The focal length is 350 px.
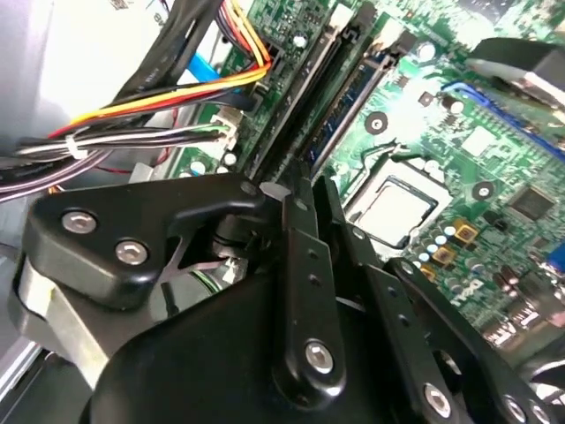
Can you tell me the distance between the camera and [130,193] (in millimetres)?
88

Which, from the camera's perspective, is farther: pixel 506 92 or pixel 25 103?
pixel 25 103

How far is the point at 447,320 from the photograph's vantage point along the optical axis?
0.103 meters

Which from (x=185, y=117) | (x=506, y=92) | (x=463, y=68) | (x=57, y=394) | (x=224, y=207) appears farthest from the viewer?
(x=57, y=394)

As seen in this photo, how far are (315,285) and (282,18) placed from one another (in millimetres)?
127

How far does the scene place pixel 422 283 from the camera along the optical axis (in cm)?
11.8

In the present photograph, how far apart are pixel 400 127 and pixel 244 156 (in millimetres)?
82

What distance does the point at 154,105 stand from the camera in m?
0.127

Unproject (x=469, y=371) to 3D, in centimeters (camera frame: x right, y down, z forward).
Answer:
(4.9, 4.3, 9.1)

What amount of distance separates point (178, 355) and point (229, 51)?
147 millimetres

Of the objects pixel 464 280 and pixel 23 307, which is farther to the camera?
pixel 464 280

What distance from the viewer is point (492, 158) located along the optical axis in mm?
186

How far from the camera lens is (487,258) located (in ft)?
0.714

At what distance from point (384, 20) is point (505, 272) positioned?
17.1 cm

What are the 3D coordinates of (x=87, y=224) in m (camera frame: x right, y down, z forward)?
(-0.041, 0.003, 0.073)

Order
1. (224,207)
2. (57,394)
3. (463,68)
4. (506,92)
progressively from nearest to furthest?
(224,207) < (506,92) < (463,68) < (57,394)

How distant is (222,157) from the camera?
0.179m

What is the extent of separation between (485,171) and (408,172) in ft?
0.144

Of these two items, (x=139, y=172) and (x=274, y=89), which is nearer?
(x=274, y=89)

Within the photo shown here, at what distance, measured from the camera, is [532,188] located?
19.3 cm

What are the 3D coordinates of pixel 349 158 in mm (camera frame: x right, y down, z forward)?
(36, -27, 188)

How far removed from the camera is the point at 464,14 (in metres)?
0.153

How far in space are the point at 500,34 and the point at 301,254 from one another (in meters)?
0.145
